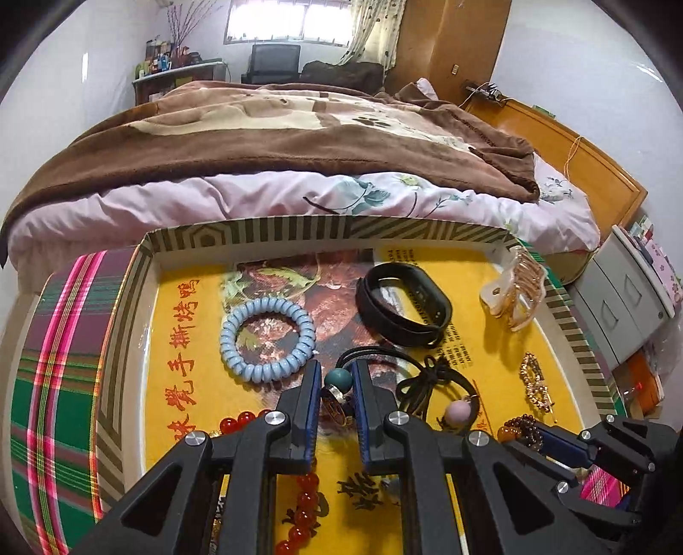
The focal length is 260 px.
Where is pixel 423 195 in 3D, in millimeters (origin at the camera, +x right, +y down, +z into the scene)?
(147, -178, 412)

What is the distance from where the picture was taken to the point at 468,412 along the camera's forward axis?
0.389ft

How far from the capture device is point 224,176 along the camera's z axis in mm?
352

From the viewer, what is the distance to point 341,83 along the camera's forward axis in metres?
1.549

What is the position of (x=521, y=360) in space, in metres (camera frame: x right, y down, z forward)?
(0.144, 0.048, 0.166)

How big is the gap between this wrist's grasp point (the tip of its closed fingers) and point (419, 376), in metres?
0.047

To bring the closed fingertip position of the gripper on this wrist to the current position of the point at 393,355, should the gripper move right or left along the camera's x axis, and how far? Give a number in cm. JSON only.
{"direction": "right", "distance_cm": 3.3}

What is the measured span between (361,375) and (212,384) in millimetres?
80

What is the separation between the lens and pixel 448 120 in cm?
111.2

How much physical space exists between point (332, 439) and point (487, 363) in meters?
0.118

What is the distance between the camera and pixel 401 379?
14.3 cm

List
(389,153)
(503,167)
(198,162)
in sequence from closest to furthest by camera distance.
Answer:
(198,162) < (389,153) < (503,167)

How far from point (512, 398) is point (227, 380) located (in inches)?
7.23

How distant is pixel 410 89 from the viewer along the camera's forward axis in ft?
4.315

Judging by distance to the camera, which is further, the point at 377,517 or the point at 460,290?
the point at 460,290

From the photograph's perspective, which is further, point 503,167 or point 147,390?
point 503,167

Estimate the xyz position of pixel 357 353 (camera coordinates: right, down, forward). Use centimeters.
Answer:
(1.1, 3.2, 14.9)

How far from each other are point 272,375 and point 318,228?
0.107 meters

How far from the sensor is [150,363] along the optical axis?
0.122m

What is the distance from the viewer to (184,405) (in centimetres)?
11.2

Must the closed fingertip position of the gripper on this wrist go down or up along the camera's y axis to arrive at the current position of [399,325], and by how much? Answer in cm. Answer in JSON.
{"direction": "up", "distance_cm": 1.9}

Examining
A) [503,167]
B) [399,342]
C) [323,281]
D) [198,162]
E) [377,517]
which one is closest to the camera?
[377,517]

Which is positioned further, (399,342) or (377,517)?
(399,342)

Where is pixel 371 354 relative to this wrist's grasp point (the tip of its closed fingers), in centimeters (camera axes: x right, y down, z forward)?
(1.9, -0.2, 2.0)

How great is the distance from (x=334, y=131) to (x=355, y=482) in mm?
680

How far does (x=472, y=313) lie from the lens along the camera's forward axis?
0.187 meters

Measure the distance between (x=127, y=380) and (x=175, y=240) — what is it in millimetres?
99
